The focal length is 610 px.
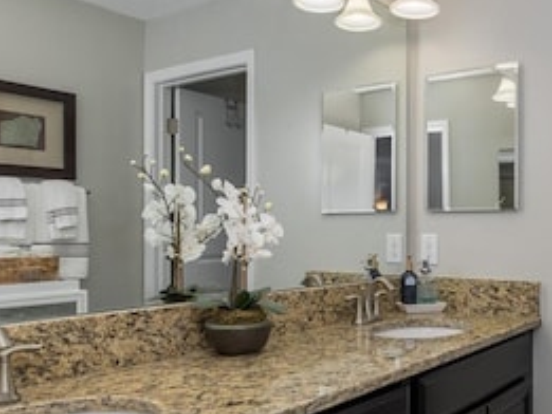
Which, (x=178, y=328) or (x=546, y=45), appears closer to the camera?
(x=178, y=328)

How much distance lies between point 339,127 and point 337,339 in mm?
854

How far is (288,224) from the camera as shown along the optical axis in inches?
80.0

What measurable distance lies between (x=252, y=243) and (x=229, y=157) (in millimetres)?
298

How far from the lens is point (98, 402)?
1.24 m

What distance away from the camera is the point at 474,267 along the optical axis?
2268 mm

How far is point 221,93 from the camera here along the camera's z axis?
1829mm

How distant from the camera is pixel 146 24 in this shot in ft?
5.40

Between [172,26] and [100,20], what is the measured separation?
0.20m

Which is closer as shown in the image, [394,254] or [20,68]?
[20,68]

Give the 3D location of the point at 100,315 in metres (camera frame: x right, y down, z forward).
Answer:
(-0.38, 0.25, 1.49)

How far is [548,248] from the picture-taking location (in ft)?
6.76

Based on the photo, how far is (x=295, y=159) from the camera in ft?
6.90

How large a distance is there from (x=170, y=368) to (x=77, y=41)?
0.78 m

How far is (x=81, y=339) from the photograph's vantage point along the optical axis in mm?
1449

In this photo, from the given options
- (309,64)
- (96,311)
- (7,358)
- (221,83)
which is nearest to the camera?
(7,358)

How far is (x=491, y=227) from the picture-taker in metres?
2.23

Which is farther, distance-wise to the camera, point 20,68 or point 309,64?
point 309,64

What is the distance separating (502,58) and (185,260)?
1412mm

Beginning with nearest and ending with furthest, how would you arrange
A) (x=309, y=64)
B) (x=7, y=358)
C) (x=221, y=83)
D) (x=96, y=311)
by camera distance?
(x=7, y=358), (x=96, y=311), (x=221, y=83), (x=309, y=64)

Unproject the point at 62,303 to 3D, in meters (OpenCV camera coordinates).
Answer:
(-0.45, 0.22, 1.46)

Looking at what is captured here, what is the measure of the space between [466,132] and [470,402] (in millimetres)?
1095

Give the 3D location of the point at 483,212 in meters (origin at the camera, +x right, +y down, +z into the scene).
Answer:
(0.81, 0.02, 2.25)
